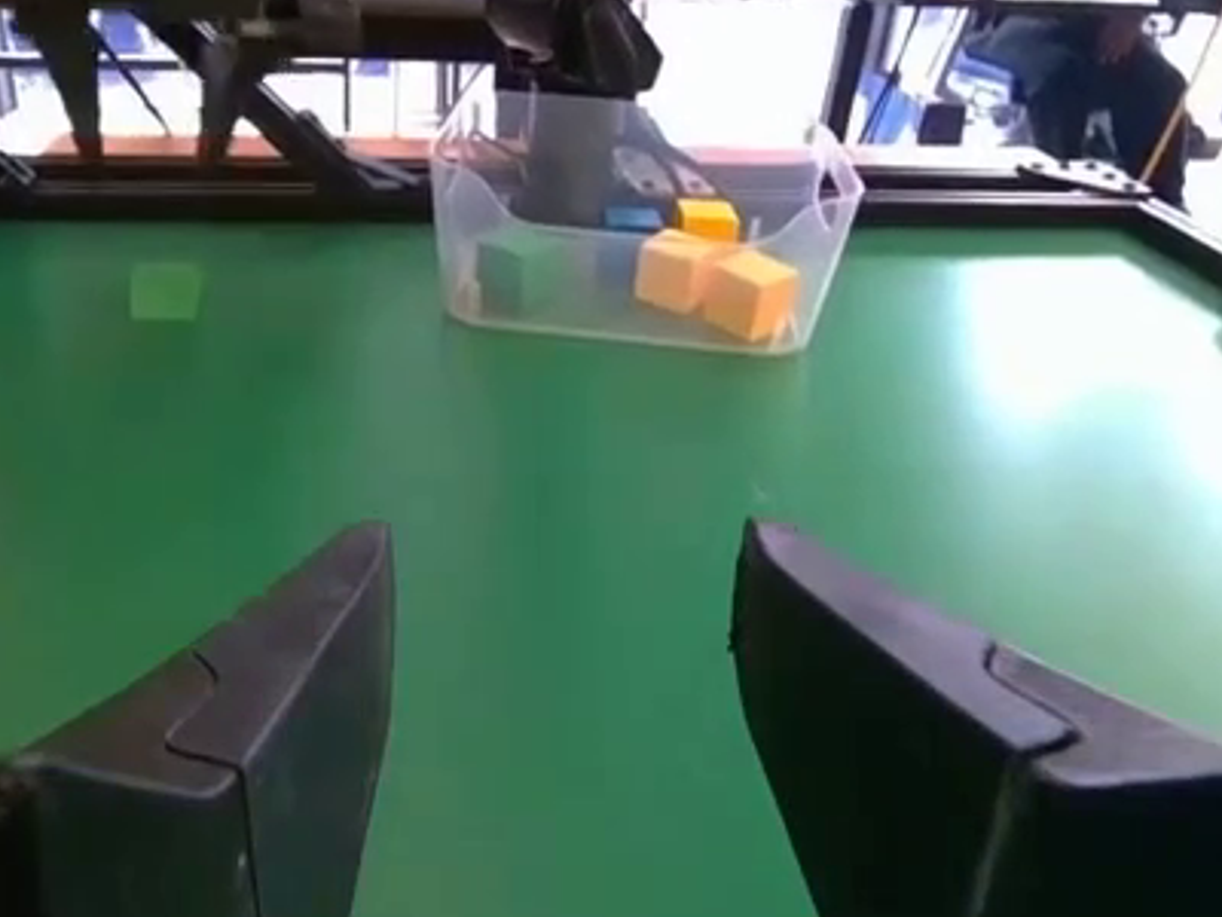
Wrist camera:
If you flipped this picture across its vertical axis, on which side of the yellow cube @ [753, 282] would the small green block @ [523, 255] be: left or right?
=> right
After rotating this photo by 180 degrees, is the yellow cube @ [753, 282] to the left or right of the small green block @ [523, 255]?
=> left
